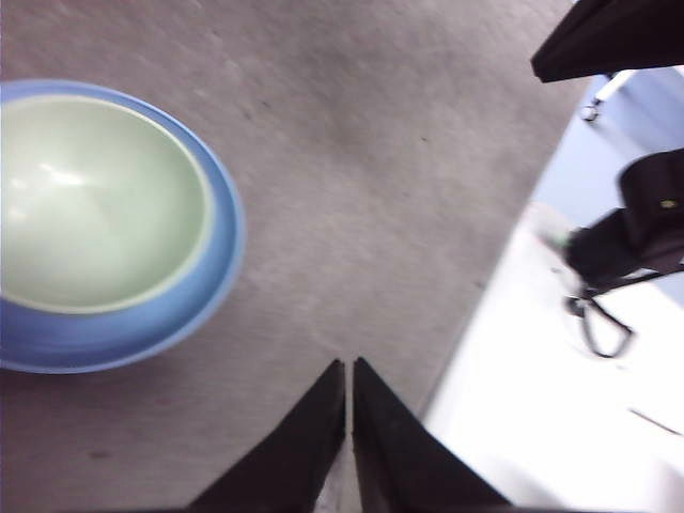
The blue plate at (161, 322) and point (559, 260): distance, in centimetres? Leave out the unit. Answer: 39.1
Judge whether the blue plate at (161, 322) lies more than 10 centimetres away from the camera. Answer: Yes.
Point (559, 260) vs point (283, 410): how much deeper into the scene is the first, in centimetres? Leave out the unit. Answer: 17.8
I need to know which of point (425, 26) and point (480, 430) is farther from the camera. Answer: point (425, 26)
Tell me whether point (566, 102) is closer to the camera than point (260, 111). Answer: No.
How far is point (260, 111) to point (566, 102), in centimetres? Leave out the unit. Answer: 43.5
